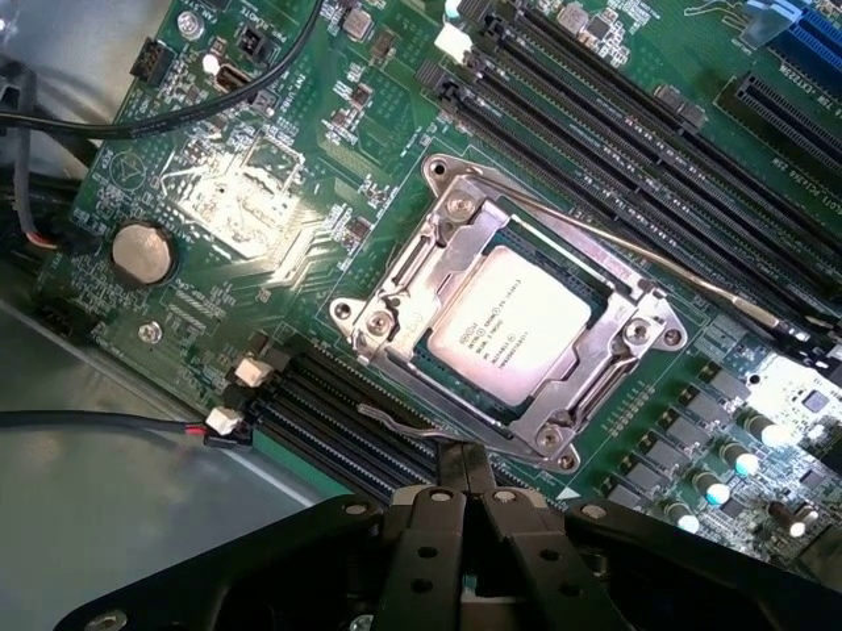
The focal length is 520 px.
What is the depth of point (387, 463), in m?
0.183
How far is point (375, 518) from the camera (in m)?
0.100
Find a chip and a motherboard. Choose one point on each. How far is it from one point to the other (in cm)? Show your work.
Chip: pixel (501, 341), depth ≈ 16.6 cm
Motherboard: pixel (536, 230), depth ≈ 16.0 cm
Difference in the image plane ≈ 3.6 cm
Depth difference = 16.6 − 16.0 = 0.6 cm
Total distance = √(difference in the image plane² + depth difference²) = √(3.6² + 0.6²) = 3.6 cm
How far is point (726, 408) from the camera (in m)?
0.173
